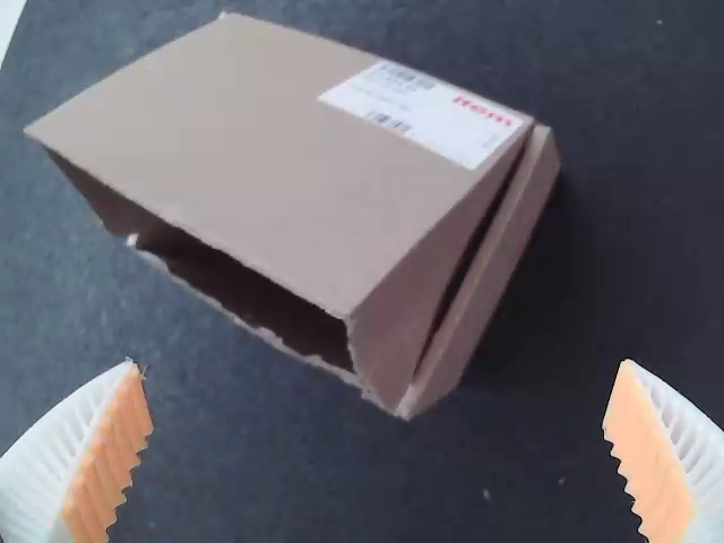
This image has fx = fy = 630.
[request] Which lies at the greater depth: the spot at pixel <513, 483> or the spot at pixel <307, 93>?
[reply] The spot at pixel <513, 483>
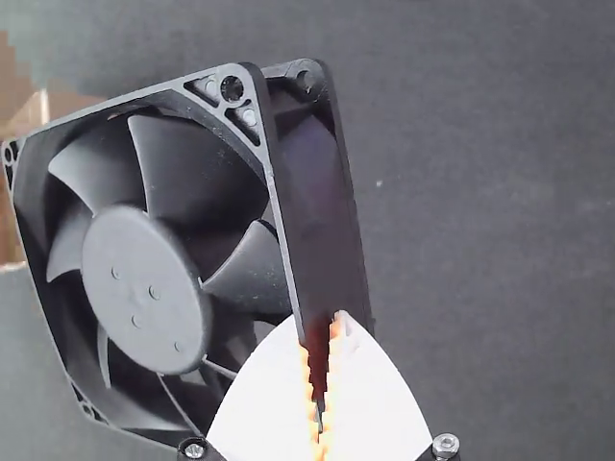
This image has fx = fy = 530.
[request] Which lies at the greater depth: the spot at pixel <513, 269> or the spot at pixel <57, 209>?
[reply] The spot at pixel <513, 269>
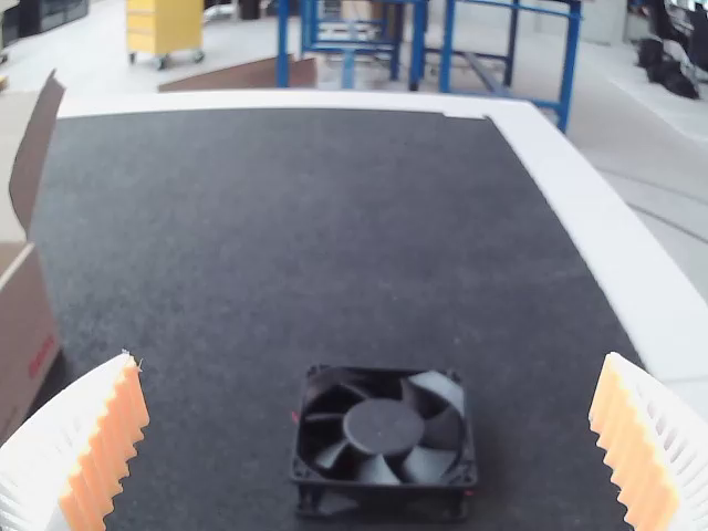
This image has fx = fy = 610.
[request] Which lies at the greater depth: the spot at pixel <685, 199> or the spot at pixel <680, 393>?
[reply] The spot at pixel <685, 199>
